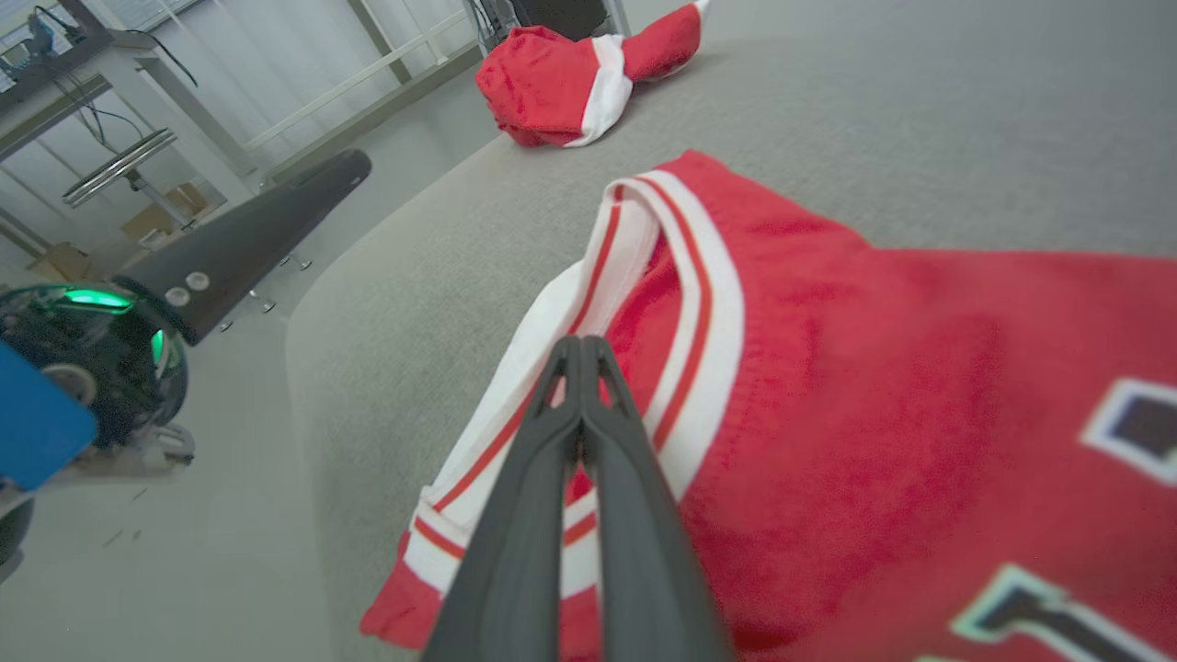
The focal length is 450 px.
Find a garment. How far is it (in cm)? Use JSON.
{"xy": [557, 81], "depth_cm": 33.9}
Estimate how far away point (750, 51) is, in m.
0.36
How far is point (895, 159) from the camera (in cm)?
19.5
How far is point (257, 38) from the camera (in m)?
1.91
